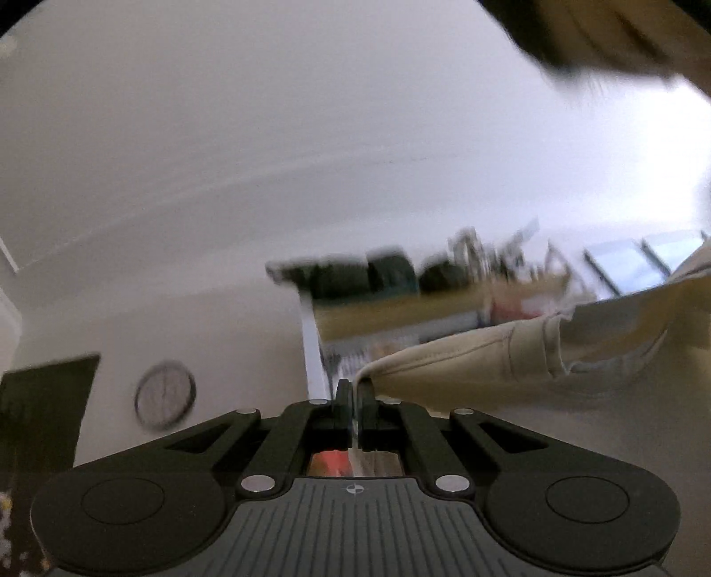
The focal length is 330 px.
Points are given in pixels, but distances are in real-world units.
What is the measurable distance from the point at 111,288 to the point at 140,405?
0.674 m

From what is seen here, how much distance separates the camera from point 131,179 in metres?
1.031

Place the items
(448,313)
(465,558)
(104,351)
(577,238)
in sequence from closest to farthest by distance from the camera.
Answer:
(465,558) < (448,313) < (104,351) < (577,238)

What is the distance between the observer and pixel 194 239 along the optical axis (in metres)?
1.221

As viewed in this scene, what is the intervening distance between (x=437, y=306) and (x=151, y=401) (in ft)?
3.287

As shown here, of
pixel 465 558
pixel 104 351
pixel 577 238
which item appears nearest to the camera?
pixel 465 558

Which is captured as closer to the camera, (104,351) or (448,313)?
(448,313)

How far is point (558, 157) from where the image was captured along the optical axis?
3.819 ft

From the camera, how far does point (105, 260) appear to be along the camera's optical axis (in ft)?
3.931

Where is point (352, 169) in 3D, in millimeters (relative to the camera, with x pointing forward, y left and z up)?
(1147, 13, 507)

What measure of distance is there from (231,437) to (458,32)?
4.409ft

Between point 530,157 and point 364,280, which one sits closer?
point 364,280

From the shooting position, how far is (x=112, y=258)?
1.201 m

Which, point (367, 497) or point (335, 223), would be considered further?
point (335, 223)

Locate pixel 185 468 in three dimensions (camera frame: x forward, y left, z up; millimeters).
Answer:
(60, 38, -36)

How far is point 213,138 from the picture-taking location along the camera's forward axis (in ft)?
3.308

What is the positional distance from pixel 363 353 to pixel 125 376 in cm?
92.2

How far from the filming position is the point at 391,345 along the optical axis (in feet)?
3.187

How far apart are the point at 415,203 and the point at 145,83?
1170 millimetres

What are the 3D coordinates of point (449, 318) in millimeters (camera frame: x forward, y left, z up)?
(952, -275, -31)

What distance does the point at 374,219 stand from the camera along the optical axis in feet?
4.187

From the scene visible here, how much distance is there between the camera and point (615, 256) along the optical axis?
1.231 m

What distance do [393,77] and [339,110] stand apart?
0.230 m
